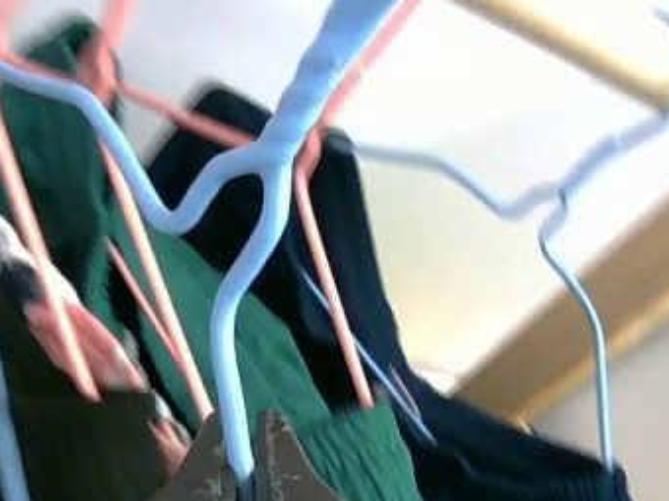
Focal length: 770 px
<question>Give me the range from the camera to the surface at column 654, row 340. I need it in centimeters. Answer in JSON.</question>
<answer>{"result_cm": 112.8}</answer>
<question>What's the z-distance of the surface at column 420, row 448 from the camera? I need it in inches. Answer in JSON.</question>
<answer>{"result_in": 15.4}</answer>
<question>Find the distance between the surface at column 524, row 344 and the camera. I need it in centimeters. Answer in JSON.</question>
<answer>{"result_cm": 49.5}</answer>
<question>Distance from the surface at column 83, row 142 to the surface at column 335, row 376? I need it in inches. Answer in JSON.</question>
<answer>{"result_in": 7.0}</answer>
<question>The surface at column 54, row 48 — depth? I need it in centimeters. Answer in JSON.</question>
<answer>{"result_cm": 39.9}</answer>
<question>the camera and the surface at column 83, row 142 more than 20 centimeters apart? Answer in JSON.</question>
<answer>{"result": true}</answer>
